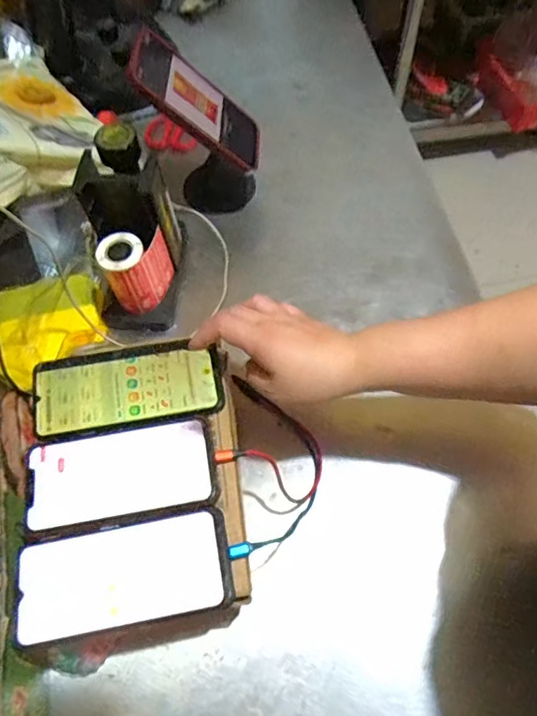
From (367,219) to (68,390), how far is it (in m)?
0.41

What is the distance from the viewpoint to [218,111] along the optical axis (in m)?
0.62

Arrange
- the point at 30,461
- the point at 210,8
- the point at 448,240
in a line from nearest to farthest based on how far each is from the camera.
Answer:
the point at 30,461
the point at 448,240
the point at 210,8

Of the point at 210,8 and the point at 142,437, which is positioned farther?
the point at 210,8

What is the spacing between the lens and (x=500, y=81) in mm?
1599

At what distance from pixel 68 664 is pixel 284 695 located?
7.16 inches

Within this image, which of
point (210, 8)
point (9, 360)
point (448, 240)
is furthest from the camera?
point (210, 8)

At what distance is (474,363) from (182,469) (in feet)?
0.80

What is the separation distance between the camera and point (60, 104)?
67.5 centimetres

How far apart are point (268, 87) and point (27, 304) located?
509mm

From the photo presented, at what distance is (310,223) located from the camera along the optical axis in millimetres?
694

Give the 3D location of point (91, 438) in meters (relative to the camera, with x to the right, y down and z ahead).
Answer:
(-0.150, 0.068, 0.470)

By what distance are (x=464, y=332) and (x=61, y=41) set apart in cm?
71.8

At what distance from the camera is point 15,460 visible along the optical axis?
0.50 metres

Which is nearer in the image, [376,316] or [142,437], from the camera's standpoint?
[142,437]

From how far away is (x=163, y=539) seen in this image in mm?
434

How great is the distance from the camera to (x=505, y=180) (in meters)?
1.82

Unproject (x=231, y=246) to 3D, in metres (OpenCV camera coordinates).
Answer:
(-0.045, -0.135, 0.671)

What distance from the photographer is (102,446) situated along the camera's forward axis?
46.8 cm

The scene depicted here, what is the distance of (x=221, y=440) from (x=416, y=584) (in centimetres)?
22.0

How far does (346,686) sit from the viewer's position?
46.7cm

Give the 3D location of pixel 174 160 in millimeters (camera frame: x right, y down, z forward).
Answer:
(-131, -276, 774)

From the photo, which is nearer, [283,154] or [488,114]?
[283,154]
